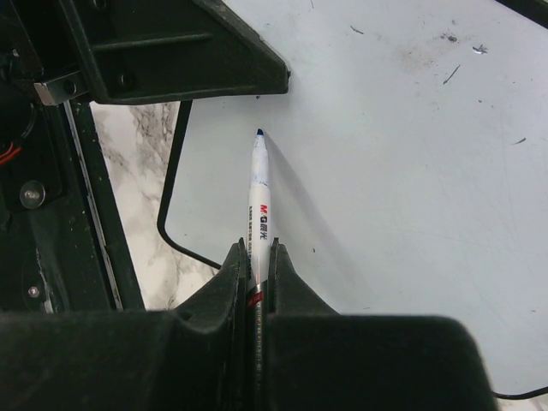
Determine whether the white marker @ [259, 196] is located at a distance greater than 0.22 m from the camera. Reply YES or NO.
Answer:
NO
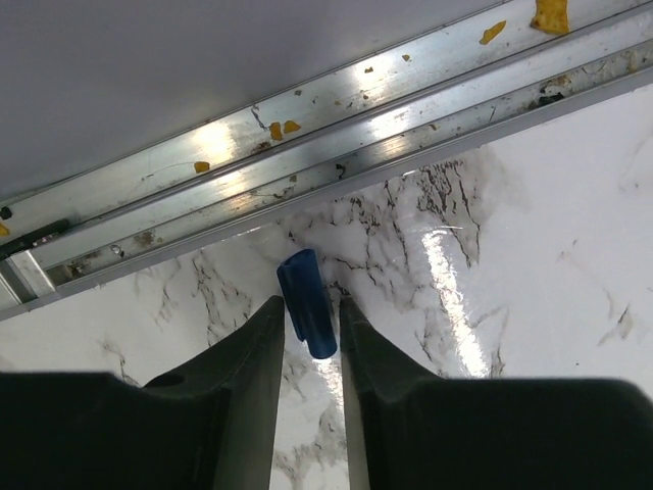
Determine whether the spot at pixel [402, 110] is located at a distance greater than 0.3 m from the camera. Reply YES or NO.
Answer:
NO
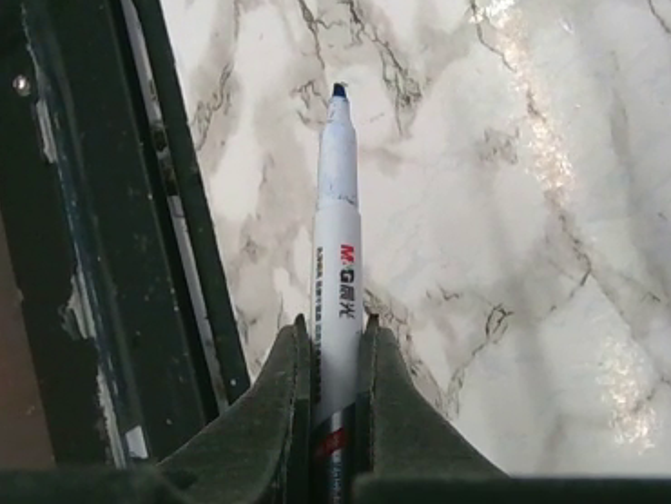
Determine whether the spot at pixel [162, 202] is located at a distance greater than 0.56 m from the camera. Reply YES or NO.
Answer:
NO
